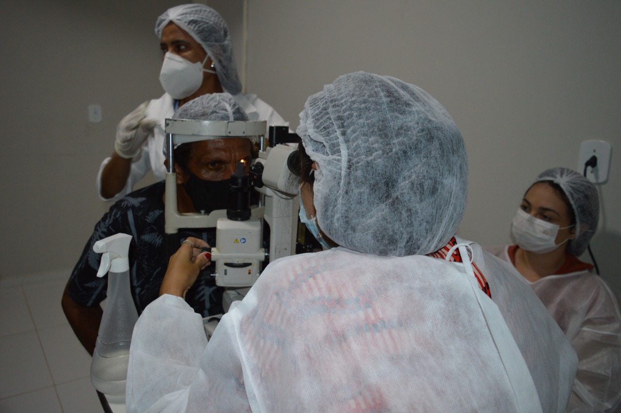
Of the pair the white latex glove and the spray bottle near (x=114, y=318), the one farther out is the white latex glove.
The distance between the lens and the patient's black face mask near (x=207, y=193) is 1.114 metres.
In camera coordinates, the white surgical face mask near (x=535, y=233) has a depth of 1.300 metres.
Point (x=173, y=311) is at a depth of 0.809 metres.
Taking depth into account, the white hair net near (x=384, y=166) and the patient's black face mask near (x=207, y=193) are 0.555 metres apart.
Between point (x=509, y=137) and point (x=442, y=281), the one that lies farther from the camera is point (x=509, y=137).
